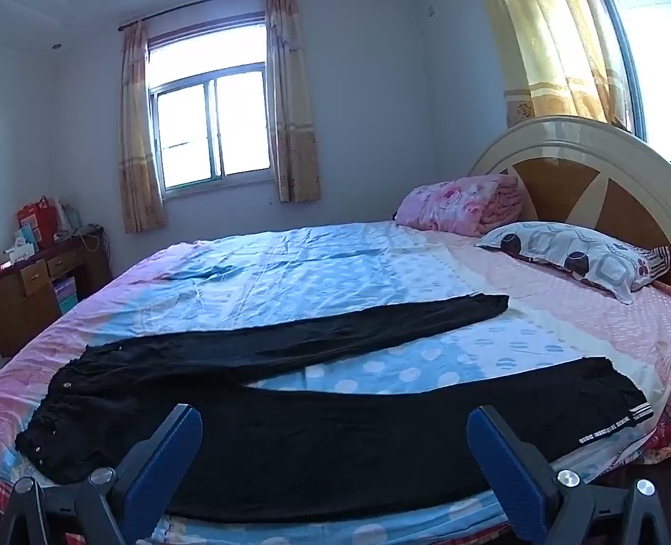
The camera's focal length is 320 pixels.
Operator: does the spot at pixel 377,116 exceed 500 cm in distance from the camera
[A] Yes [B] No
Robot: B
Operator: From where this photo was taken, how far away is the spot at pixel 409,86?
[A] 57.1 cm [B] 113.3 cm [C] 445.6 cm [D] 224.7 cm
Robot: D
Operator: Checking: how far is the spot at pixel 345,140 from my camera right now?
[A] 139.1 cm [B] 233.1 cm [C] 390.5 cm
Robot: B
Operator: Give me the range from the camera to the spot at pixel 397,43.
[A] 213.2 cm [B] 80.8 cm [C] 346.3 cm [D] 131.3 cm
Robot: A
